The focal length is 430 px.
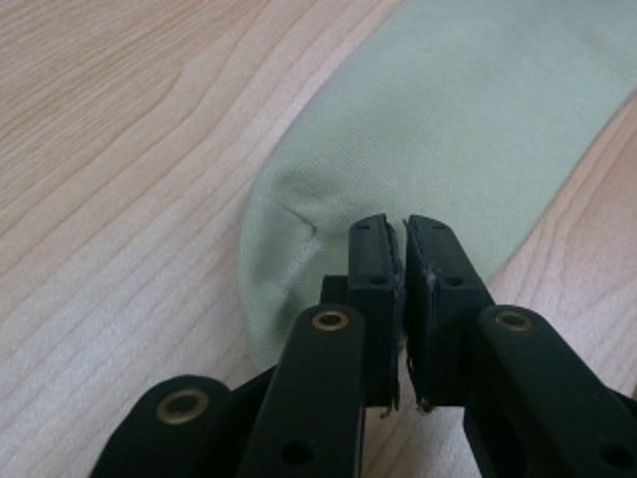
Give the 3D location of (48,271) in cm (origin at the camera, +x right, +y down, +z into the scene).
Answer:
(-6.8, 0.8, 11.5)

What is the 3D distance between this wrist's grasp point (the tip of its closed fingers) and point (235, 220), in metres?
0.044

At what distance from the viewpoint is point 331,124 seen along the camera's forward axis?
0.352 feet

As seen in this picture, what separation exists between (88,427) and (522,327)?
0.096 metres

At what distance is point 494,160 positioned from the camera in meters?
0.123

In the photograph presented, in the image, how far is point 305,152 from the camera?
104 millimetres

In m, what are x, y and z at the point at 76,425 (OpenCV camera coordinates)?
(-0.055, 0.042, 0.103)

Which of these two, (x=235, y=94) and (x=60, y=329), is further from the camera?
(x=235, y=94)

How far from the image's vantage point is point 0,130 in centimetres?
13.0

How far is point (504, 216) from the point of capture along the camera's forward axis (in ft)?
0.385

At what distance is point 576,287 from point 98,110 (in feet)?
0.473

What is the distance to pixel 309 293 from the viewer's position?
0.315ft

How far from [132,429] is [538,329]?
0.059 metres

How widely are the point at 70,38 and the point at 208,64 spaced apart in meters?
0.044

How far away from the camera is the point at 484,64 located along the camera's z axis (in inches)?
5.25

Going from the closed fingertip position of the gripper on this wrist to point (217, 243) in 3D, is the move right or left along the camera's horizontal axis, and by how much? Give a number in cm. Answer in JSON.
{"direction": "left", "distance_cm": 4.6}

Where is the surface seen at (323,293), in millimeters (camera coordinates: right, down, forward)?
(1, 11, 87)

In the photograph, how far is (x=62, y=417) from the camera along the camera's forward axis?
0.339 ft

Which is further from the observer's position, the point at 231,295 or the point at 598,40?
the point at 598,40

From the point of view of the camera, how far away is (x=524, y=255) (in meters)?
0.113

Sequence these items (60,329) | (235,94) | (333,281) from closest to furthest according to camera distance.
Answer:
(333,281)
(60,329)
(235,94)

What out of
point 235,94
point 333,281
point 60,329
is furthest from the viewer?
point 235,94

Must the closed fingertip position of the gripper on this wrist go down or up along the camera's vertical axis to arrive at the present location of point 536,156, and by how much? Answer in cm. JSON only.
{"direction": "up", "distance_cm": 3.2}

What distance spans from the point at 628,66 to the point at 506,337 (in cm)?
12.5

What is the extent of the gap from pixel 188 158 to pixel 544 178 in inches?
4.06

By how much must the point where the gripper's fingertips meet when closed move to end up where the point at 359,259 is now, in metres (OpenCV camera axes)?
(-0.012, -0.004, -0.030)

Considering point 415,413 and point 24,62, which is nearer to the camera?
point 415,413
